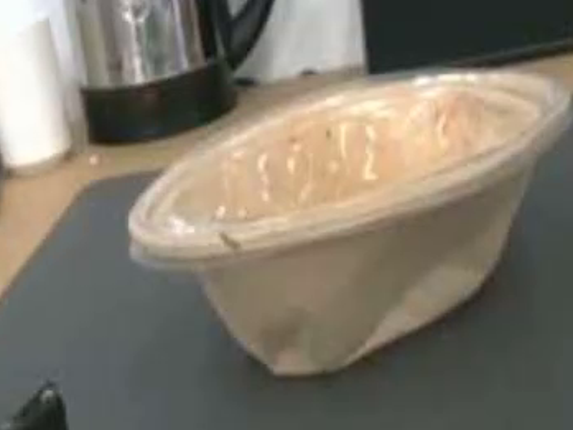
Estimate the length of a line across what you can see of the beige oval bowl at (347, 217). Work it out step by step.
Physical size ≈ 17.0 cm
Opposite edges: (204, 289), (570, 106)
Size in pixels = √((570 - 204)² + (289 - 106)²) = 409 px
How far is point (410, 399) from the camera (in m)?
0.328
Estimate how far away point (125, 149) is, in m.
0.756
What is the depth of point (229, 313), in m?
0.339
